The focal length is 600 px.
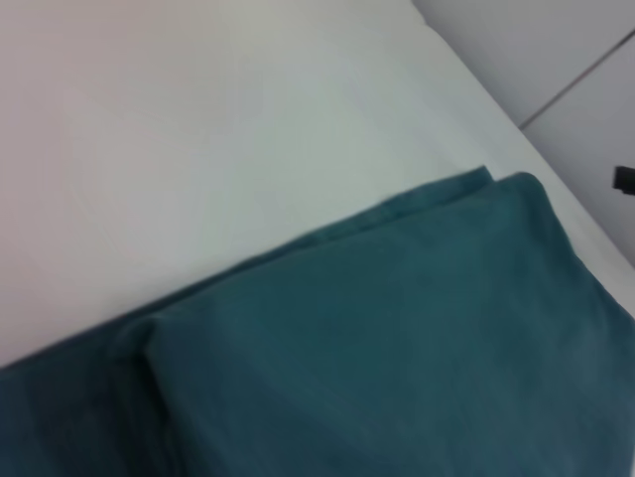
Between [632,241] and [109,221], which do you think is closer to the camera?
[109,221]

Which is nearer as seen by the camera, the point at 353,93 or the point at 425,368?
the point at 425,368

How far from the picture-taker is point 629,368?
511 mm

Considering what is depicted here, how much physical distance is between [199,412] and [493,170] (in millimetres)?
524

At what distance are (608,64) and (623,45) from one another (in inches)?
1.12

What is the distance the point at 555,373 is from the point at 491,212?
140mm

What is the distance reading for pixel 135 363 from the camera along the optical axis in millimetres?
218

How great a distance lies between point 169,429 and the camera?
8.31 inches

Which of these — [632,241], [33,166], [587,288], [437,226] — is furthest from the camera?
[632,241]

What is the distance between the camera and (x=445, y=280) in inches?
16.34

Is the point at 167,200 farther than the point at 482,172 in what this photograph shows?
No

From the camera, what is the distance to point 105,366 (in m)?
0.214

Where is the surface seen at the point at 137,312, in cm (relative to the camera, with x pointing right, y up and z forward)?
(-6.9, -2.8, 24.0)

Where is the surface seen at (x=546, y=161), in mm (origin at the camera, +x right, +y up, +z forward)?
(341, 118, 884)

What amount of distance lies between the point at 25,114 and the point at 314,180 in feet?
0.594

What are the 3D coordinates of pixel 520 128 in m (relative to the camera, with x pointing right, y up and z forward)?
(0.308, 0.168, 0.896)

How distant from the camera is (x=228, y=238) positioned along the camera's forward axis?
303 mm

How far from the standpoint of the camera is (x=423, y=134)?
1.934ft

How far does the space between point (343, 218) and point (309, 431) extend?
0.165 m

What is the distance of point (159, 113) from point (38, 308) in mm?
150

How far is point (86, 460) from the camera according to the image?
7.53 inches

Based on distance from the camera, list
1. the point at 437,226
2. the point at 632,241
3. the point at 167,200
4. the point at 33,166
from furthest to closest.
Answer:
the point at 632,241, the point at 437,226, the point at 167,200, the point at 33,166

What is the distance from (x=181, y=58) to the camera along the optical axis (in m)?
0.383
